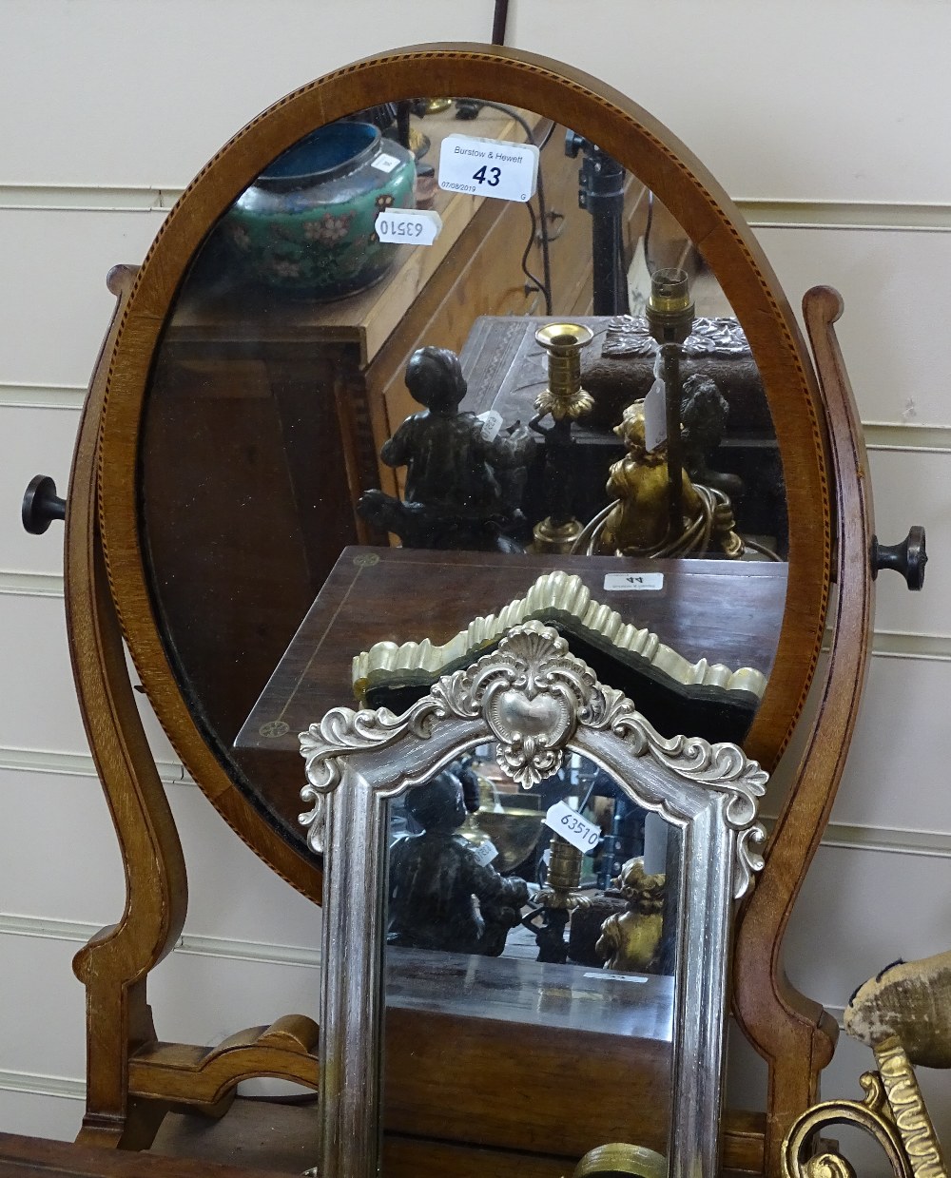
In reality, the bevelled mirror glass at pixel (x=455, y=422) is 40.0 centimetres wide.
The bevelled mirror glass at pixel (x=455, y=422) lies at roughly 114.9 centimetres from the camera.
